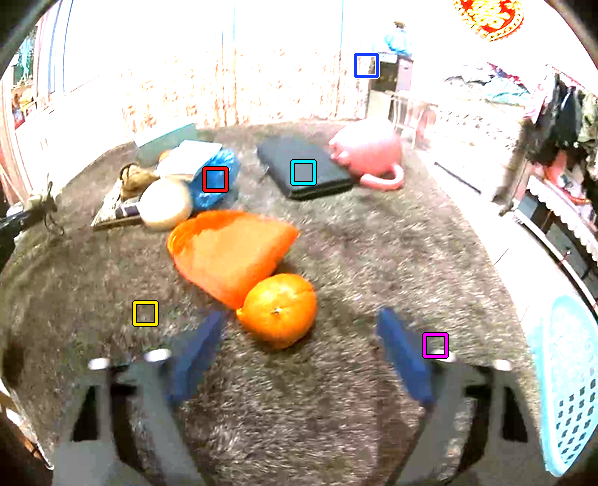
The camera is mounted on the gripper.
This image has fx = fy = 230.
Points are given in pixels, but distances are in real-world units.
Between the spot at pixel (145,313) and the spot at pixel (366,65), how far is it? Straight line: 3.101 metres.
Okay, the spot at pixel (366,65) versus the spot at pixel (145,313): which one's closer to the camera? The spot at pixel (145,313) is nearer.
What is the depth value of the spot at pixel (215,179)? Approximately 0.212 metres.
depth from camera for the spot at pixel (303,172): 0.256 metres from the camera.
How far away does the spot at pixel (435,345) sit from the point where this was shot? Maybe 0.120 metres.
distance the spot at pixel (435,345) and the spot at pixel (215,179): Approximately 0.235 metres.
